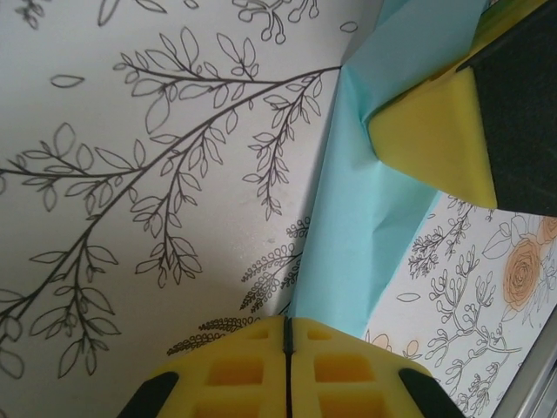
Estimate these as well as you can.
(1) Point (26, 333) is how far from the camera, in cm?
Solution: 6.8 cm
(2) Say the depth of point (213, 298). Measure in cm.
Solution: 8.9 cm
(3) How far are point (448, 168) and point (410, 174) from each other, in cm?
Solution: 1.5 cm
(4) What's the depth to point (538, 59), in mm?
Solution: 63 mm
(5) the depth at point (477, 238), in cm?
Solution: 15.2 cm
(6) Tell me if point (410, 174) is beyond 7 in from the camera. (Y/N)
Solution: N
